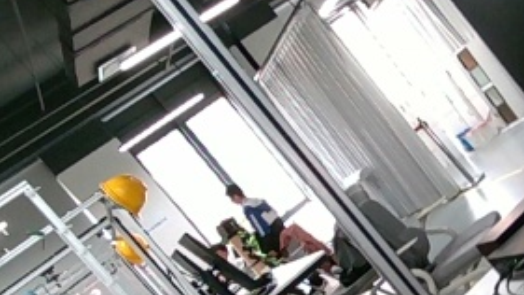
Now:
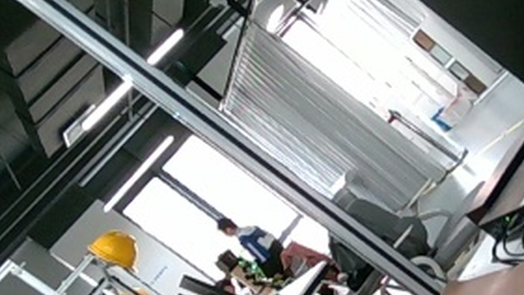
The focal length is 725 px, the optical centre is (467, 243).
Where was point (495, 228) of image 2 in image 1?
[501, 265]
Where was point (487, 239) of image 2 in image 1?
[491, 273]
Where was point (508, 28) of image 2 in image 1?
out of view
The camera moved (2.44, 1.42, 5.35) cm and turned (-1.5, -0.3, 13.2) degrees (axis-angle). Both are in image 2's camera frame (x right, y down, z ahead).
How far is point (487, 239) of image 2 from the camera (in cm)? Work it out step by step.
In image 1: (491, 273)
Lens distortion: small
Without the rotation = (491, 273) rotated by (1.5, 0.3, -13.2) degrees = (499, 247)
Shift in x = 499 − 487 = 12 px
Pixels from centre = 499 − 467 = 32 px
Depth = (focal length × move right − pixels from centre × move ahead) / shift = (725 × 2.44 − 32 × 5.35) / 12 = (1769 − 171.2) / 12 = 1597.8 / 12 = 133.2 cm
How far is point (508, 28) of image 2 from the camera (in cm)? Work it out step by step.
In image 1: out of view, so can't triangulate
Depth by eye ≈ 99.3 cm
